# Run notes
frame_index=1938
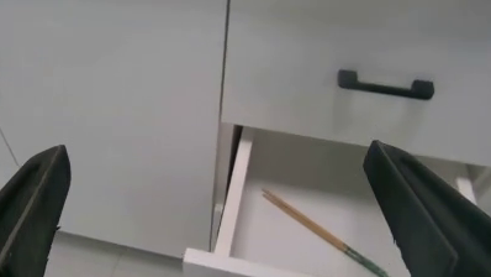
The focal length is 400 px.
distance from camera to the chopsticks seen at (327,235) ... 60cm
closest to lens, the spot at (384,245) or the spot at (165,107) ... The spot at (165,107)
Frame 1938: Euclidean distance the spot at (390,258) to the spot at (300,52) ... 35cm
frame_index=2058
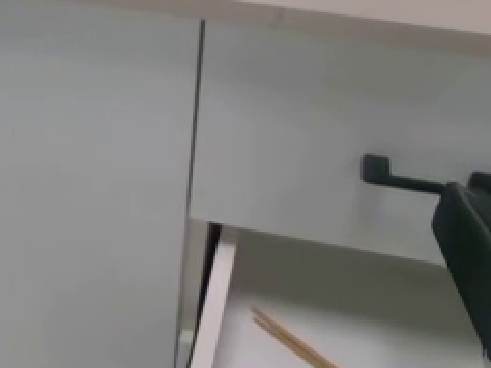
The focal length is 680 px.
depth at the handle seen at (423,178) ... 50cm
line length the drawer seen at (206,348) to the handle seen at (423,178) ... 21cm
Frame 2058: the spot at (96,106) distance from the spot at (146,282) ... 22cm
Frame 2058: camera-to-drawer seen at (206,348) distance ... 52cm
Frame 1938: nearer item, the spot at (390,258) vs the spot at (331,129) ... The spot at (331,129)
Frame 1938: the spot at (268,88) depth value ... 47cm
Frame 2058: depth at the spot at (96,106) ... 49cm
